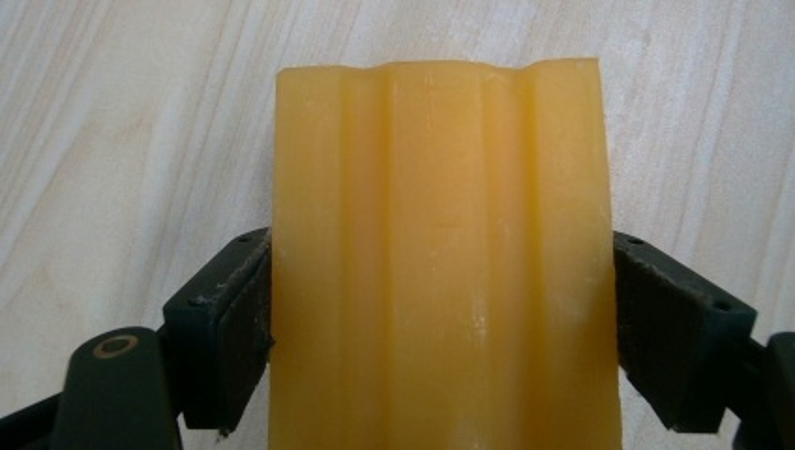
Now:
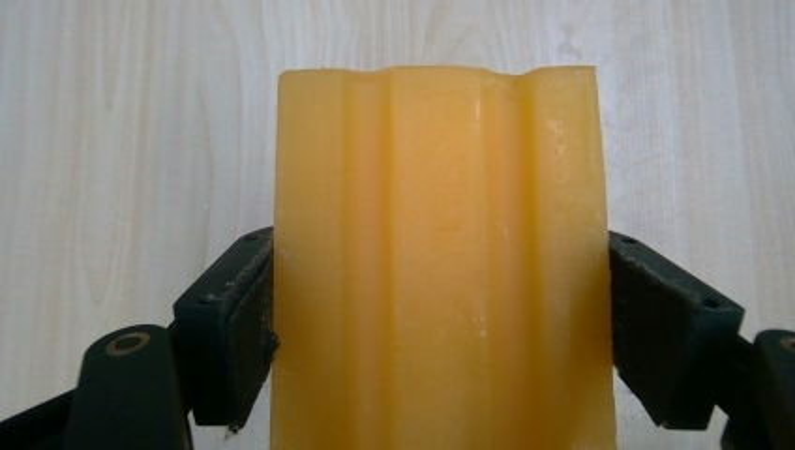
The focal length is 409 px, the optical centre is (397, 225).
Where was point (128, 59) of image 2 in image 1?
out of view
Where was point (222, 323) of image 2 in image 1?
on the gripper
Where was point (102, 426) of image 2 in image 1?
on the gripper
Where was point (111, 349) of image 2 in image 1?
on the gripper
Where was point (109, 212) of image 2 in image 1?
out of view
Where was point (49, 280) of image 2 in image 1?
out of view
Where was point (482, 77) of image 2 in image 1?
moved
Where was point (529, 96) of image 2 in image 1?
moved
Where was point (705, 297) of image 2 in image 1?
on the gripper
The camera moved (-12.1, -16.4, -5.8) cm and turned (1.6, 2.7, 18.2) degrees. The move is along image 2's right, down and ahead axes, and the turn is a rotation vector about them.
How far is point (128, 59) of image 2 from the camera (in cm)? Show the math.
In image 1: out of view, so can't triangulate
Depth by eye ≈ 21.1 cm
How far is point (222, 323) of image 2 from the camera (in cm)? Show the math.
In image 1: it moves with the camera, so can't triangulate
Depth by eye ≈ 6.4 cm
